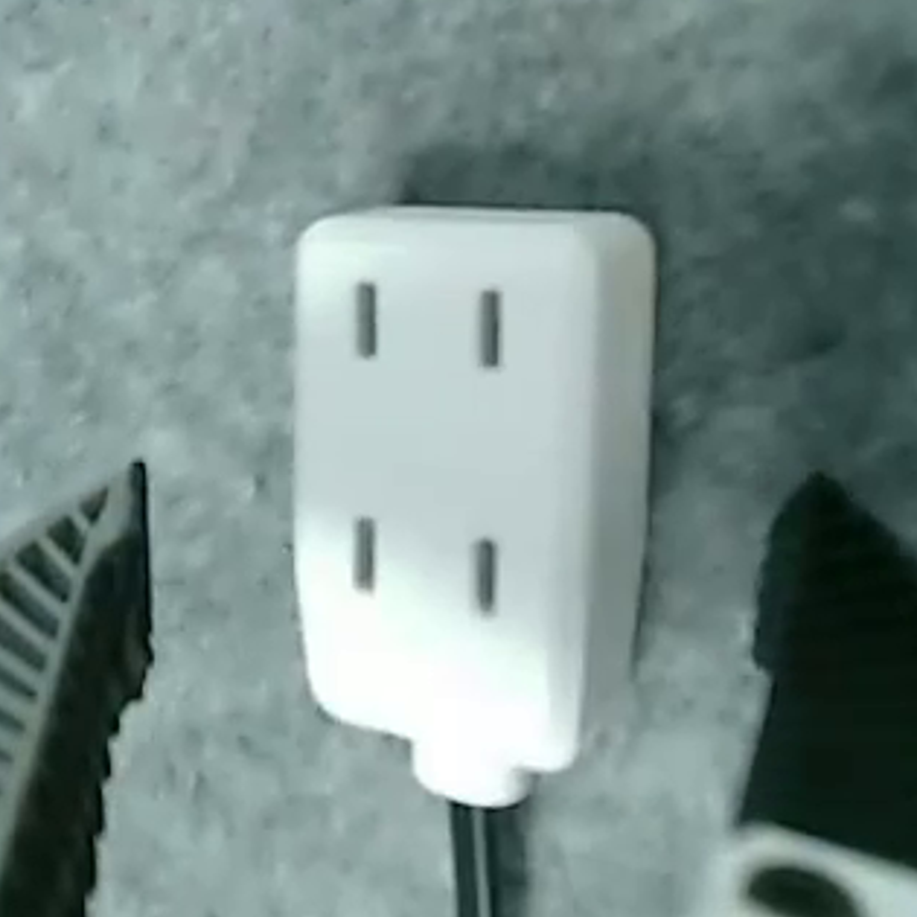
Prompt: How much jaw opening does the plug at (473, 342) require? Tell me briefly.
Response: Maybe 3.6 centimetres.

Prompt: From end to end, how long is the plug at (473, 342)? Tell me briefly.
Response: close to 6.2 centimetres

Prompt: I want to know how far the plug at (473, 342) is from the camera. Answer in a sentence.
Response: It's roughly 12.7 centimetres from the lens.

